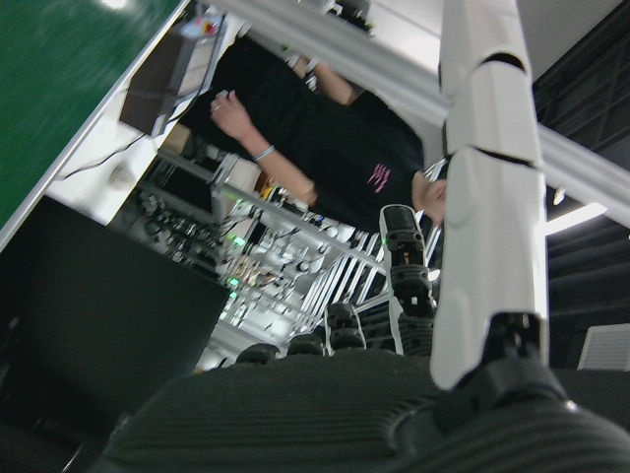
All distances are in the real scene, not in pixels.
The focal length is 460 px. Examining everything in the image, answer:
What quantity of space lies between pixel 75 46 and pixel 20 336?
45.5 centimetres

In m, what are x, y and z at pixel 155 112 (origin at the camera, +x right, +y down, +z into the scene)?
(-0.342, -0.270, 0.969)

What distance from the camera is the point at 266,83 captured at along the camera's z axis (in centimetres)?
143.1

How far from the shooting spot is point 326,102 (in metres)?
1.507

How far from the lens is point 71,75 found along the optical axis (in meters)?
0.308

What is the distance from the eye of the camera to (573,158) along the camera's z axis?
62.7cm

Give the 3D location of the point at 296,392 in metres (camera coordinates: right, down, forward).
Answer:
(-0.004, 0.029, 0.086)

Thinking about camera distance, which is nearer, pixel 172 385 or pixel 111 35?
pixel 172 385

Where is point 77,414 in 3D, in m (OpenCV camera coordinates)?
(-0.310, 0.226, 0.590)

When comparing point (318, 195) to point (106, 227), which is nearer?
point (106, 227)

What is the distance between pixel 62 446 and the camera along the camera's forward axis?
0.533m

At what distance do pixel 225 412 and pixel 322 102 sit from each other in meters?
1.499

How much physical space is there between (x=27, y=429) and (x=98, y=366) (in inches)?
3.96

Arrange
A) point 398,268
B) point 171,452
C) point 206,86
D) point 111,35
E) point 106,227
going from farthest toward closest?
point 206,86 > point 106,227 > point 111,35 > point 398,268 > point 171,452

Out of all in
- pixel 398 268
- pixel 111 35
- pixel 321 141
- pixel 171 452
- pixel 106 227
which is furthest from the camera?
pixel 321 141

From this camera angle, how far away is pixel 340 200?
1473 millimetres

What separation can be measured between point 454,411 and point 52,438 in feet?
2.034

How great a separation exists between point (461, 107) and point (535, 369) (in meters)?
0.056

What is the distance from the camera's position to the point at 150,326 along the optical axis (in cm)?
58.3

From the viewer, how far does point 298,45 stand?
622 millimetres

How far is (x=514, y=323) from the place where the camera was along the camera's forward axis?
0.073 meters

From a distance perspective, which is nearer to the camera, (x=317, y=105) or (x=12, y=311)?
(x=12, y=311)

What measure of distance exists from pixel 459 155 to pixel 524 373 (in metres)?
0.044
